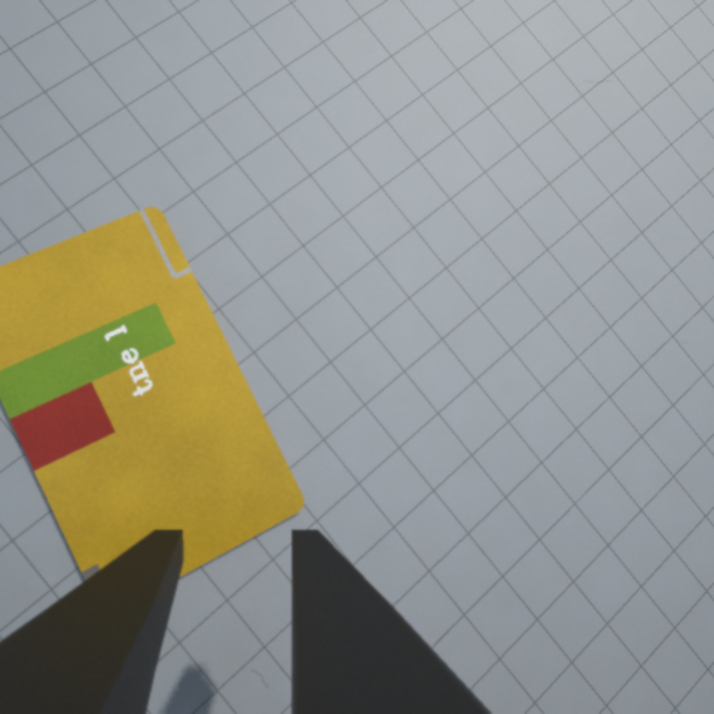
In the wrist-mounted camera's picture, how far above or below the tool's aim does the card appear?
0.9 inches up
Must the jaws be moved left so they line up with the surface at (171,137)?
Yes
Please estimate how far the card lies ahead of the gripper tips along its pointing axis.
Around 1.3 inches
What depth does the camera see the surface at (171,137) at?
Around 6.9 inches
